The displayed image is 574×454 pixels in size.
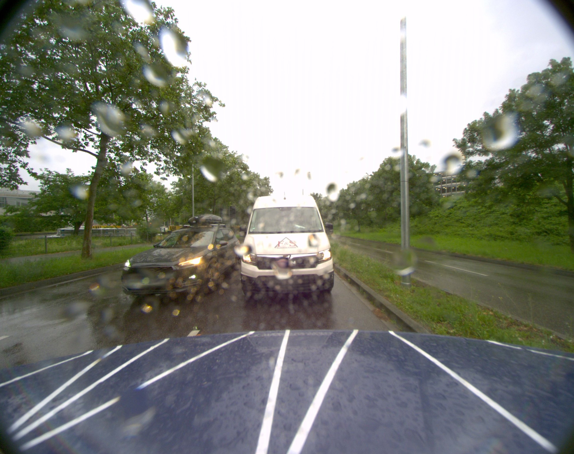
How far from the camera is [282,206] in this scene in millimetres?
5456

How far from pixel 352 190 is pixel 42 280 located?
39.4 metres

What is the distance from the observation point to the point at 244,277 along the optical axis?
12.7 ft

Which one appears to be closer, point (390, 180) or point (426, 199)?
point (426, 199)

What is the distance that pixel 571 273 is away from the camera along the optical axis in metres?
7.06

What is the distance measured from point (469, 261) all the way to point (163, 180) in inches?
724

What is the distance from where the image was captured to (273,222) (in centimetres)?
610

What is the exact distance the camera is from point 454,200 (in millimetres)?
29742

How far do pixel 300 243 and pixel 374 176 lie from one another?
23138 mm

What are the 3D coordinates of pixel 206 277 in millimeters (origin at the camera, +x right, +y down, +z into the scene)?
(-1892, 1117, 4697)

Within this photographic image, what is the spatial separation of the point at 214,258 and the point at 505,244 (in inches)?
727

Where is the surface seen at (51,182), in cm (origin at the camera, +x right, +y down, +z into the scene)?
(-2665, -526, 2265)

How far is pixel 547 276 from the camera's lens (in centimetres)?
736

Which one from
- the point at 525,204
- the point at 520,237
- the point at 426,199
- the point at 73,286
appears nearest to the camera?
the point at 73,286

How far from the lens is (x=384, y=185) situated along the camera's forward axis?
78.9ft

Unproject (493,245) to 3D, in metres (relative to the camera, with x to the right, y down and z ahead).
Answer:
(13.53, 1.06, 13.30)

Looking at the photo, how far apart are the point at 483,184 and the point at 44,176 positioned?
39.5 metres

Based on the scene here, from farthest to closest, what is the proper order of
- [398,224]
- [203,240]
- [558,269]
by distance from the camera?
[398,224], [558,269], [203,240]

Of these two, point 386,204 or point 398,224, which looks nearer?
point 386,204

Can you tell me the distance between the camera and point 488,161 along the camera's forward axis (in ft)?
33.2

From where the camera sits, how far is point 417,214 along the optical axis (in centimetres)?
2131

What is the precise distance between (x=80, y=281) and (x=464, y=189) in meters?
19.0

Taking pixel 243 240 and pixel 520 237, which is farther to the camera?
pixel 520 237
